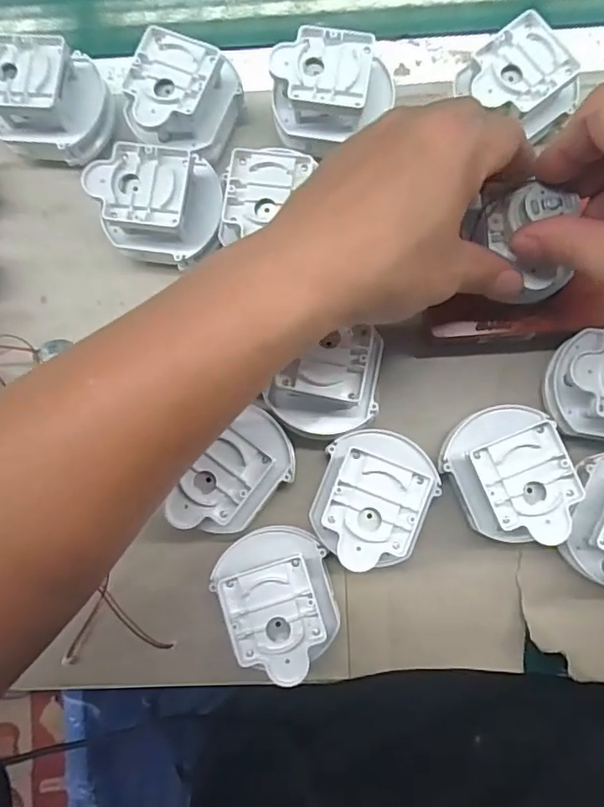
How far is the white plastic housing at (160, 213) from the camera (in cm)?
32.5
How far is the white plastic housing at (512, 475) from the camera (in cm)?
30.1
